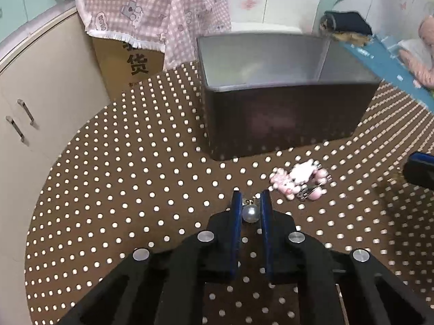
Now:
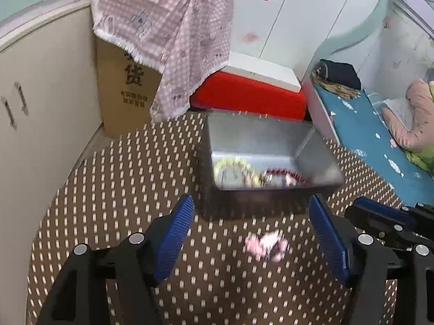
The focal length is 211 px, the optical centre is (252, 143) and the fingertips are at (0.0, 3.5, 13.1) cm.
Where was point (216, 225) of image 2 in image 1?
[230, 164]
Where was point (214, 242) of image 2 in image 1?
[229, 184]
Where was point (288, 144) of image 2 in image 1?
[303, 72]
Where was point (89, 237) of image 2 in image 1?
[90, 203]
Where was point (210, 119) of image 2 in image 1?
[202, 43]
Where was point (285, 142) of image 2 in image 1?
[300, 70]
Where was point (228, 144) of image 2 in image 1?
[233, 75]
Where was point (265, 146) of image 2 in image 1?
[277, 76]
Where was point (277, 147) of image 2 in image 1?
[292, 77]
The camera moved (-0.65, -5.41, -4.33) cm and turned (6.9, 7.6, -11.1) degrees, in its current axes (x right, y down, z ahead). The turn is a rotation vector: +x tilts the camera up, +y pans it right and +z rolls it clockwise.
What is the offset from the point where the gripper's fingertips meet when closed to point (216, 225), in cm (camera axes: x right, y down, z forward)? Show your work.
In image 1: (230, 164)
Lens distortion: too large to triangulate
Depth ≈ 20.1 cm
Right of the camera ≈ -3.6 cm
Down from the camera ≈ 8.4 cm
From the fingertips = (right, down, depth) − fingertips = (-3.6, 8.4, 20.1) − (0.0, 3.5, 13.1) = (-3.6, 4.9, 7.0) cm
Would the fingertips close on that exact spot? no
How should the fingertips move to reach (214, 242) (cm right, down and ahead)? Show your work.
In image 1: (229, 184)
Lens distortion: too large to triangulate
Depth ≈ 18.8 cm
Right of the camera ≈ -3.7 cm
Down from the camera ≈ 9.7 cm
From the fingertips = (right, down, depth) − fingertips = (-3.7, 9.7, 18.8) − (0.0, 3.5, 13.1) = (-3.7, 6.2, 5.7) cm
Would the fingertips close on that exact spot? no
